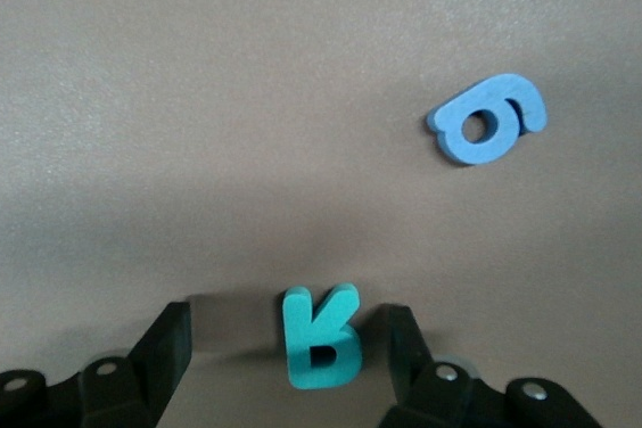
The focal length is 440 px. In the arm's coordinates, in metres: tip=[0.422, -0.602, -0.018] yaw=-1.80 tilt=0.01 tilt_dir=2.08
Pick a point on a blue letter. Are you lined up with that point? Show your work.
Blue letter: at (324, 331)
Going straight down, the gripper lands at: (288, 335)
Gap right in the picture ≈ 0.013 m
Gap up in the picture ≈ 0.010 m
Picture right, in the arm's axes = (cos(yaw), sin(yaw)) = (cos(-1.80), sin(-1.80)) = (-0.227, -0.974)
Picture up, in the arm's axes = (-sin(yaw), cos(yaw)) = (0.974, -0.227)
Move = gap right * picture right + gap up * picture up = 0.013 * (-0.227, -0.974) + 0.010 * (0.974, -0.227) = (0.007, -0.015) m
Goal = tip + move = (0.422, -0.602) + (0.007, -0.015) = (0.429, -0.617) m
Length of the move = sqrt(0.007^2 + (-0.015)^2) = 0.017 m
Lined up (within 0.02 m)? 0.017 < 0.02, so yes
